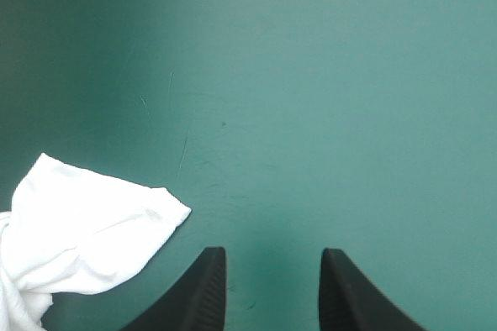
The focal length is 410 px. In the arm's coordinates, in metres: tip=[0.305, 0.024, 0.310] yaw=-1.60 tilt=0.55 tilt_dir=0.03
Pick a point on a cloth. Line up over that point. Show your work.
Cloth: at (81, 229)
Spot straight below the gripper: (277, 257)
Offset right in the picture ~ -0.163 m
Offset up in the picture ~ 0.020 m
Picture right, in the arm's axes = (cos(yaw), sin(yaw)) = (cos(-1.60), sin(-1.60)) = (-0.029, -1.000)
Picture up, in the arm's axes = (-sin(yaw), cos(yaw)) = (1.000, -0.029)
Move = offset right * picture right + offset up * picture up = -0.163 * (-0.029, -1.000) + 0.020 * (1.000, -0.029) = (0.025, 0.162) m
Target = tip + move = (0.305, 0.024) + (0.025, 0.162) = (0.330, 0.186) m
Distance to move = sqrt(0.025**2 + 0.162**2) = 0.164 m
Lined up to begin with (within 0.02 m)? 0.164 >= 0.02, so no
